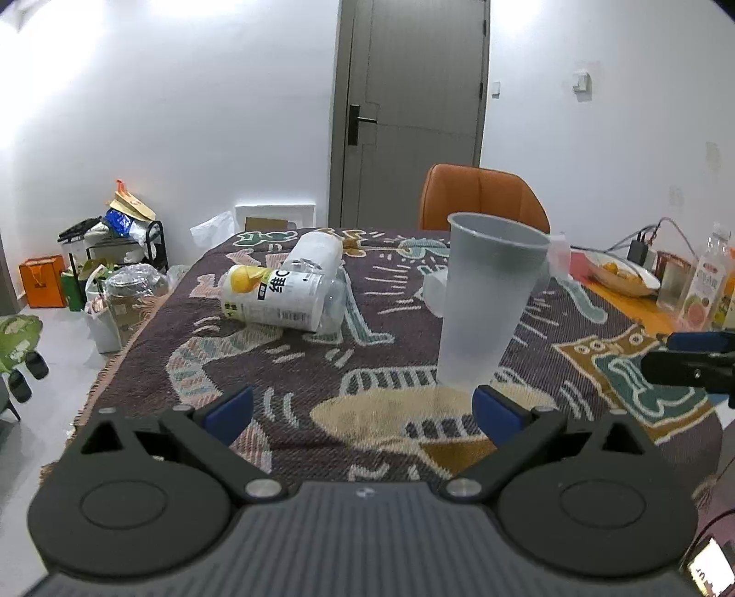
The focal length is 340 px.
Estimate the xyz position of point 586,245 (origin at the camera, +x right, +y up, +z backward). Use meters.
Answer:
(0.850, 0.235, -1.094)

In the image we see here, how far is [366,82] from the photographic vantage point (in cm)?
156.5

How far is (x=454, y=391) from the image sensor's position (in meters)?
0.300

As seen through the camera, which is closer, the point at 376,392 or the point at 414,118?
the point at 376,392

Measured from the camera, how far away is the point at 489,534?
45 mm

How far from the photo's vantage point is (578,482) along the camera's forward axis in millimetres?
53

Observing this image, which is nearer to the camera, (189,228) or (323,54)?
(323,54)

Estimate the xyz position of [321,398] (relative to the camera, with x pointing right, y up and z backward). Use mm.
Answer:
(-36, -77, -280)

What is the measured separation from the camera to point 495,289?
0.774ft

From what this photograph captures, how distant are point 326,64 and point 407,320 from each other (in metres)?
1.712

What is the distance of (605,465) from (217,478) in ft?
0.282

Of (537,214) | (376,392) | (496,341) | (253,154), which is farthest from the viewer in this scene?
(253,154)

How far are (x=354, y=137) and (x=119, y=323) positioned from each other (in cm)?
149.7

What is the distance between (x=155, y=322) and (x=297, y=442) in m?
0.248

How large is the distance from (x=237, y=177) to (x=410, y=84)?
3.605 ft

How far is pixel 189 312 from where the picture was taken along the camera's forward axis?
38.1 cm

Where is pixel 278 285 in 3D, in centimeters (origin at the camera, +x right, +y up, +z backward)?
(-8.8, 2.2, -34.2)

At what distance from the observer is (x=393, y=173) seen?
1.837 metres

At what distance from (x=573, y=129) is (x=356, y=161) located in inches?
45.20

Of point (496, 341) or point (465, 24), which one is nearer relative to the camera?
point (496, 341)

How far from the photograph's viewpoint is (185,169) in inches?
63.59

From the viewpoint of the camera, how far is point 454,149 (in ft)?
5.952

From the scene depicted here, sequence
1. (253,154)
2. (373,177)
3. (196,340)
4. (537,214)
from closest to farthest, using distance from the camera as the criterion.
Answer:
(196,340)
(537,214)
(253,154)
(373,177)
